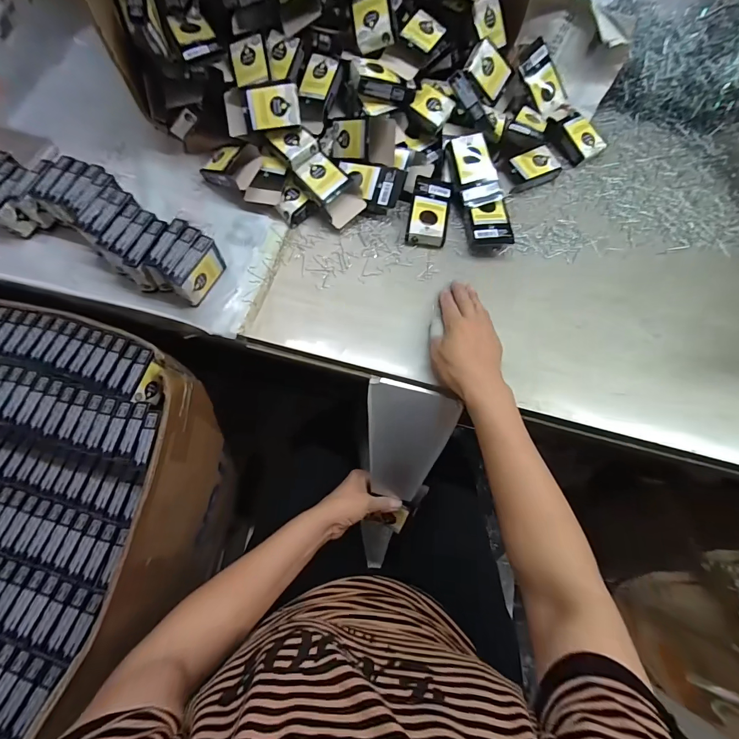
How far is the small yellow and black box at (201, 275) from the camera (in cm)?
46.2
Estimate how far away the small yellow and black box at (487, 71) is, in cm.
55.2
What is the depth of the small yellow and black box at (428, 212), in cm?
52.3
